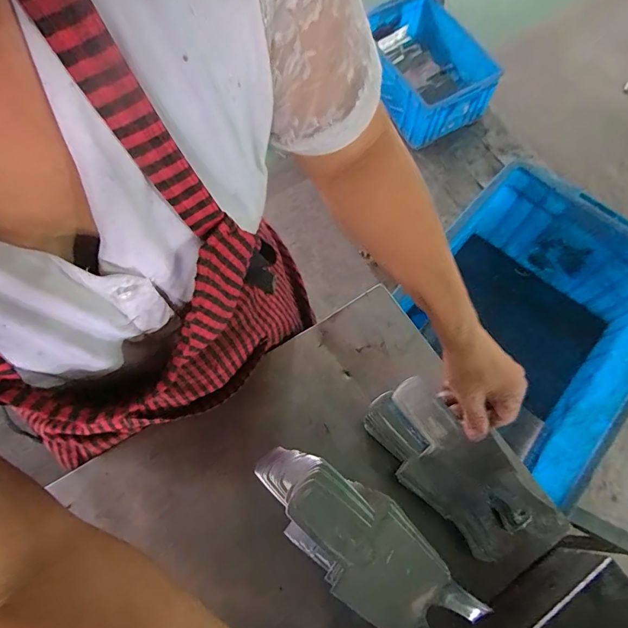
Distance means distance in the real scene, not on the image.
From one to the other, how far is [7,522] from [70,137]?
200 mm

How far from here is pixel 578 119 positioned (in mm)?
1837

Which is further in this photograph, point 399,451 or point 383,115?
point 399,451

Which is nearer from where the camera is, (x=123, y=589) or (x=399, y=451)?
(x=123, y=589)

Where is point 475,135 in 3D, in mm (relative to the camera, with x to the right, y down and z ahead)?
(578, -624, 1495)

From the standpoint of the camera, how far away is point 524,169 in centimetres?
61.5

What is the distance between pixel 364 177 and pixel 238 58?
6.83 inches

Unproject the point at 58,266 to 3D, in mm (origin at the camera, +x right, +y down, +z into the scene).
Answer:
(-130, -23, 206)

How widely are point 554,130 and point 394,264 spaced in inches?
77.22

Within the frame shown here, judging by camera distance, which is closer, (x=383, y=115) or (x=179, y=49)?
(x=179, y=49)

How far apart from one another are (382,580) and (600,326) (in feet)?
2.026

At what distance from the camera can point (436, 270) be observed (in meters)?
0.358

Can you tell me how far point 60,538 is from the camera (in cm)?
22.3

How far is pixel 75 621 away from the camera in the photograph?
0.197 metres

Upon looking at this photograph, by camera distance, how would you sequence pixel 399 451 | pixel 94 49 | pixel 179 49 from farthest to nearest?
pixel 399 451 > pixel 179 49 > pixel 94 49

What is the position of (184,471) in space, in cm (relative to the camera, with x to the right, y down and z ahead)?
(-14.2, 17.4, 41.9)

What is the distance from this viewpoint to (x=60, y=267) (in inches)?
8.18

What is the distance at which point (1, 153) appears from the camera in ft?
0.543

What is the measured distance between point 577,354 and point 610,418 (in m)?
0.268

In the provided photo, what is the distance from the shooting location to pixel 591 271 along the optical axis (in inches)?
25.52

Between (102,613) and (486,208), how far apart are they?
73.0cm

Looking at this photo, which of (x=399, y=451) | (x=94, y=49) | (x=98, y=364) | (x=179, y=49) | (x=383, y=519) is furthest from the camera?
(x=399, y=451)

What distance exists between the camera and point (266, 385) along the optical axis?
0.467 metres
